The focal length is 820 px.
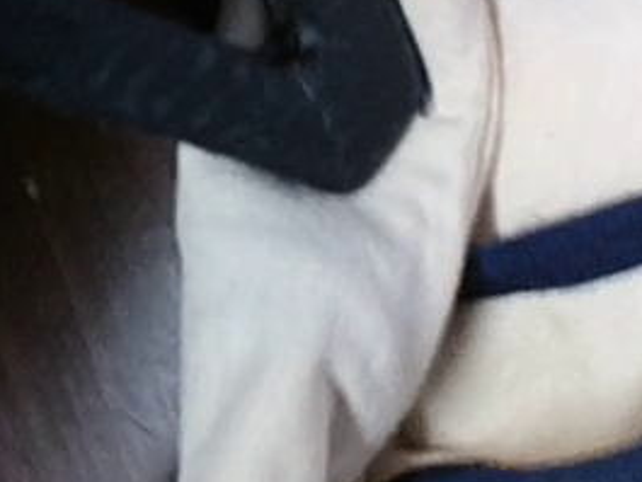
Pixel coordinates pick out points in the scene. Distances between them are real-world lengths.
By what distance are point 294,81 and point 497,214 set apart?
3.2 cm

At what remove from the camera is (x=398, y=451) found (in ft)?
0.312

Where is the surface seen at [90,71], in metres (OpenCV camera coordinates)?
(-0.019, -0.014, 0.066)

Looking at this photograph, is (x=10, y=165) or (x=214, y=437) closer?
(x=214, y=437)

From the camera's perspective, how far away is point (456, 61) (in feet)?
0.301

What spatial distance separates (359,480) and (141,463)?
33mm

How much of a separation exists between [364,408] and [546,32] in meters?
0.048

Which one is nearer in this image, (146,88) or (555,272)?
(146,88)

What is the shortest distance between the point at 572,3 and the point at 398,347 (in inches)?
1.78

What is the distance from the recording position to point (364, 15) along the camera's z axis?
0.081m

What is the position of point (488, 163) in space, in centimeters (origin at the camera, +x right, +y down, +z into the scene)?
(2.0, -0.9, 9.4)

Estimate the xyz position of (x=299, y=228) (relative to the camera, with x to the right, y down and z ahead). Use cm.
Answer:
(-0.2, -0.1, 8.5)

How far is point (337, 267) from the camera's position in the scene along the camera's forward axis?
0.084 meters

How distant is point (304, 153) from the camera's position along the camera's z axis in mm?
82

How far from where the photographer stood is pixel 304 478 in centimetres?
7.8

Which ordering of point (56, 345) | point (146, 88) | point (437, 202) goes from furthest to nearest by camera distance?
1. point (56, 345)
2. point (437, 202)
3. point (146, 88)

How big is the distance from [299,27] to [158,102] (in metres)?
0.017

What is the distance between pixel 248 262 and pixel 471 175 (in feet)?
0.090

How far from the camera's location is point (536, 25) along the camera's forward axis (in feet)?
0.307

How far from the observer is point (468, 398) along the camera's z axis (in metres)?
0.092

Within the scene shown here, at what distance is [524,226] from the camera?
95mm

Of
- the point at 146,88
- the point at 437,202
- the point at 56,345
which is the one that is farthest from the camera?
the point at 56,345

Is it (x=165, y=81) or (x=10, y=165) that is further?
(x=10, y=165)
